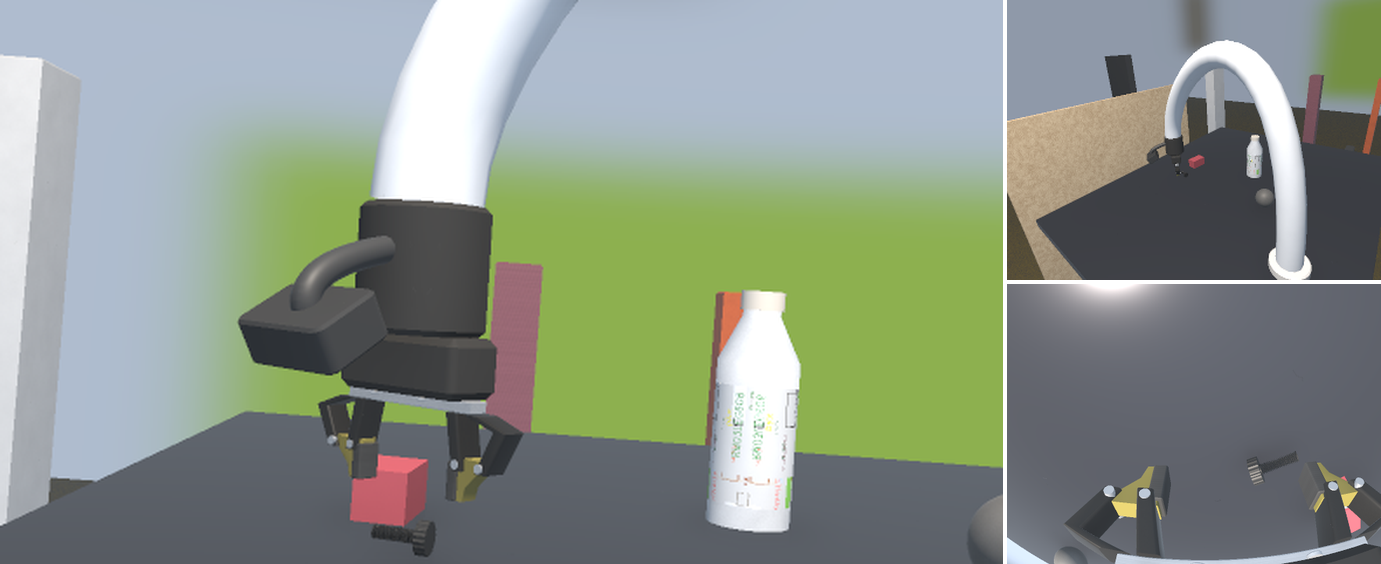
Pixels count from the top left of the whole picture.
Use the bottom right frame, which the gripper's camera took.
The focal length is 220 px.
Question: is the bolt at (1262, 469) nearer to camera compared to the ball at (1071, 563)
Answer: Yes

Question: which of the surface at (1350, 371) and the surface at (1185, 464) does the camera see from farther away
Answer: The surface at (1185, 464)

Question: In terms of distance from the camera, by what margin does the surface at (1160, 435) exceed the surface at (1290, 306)?
Answer: About 2.0 in

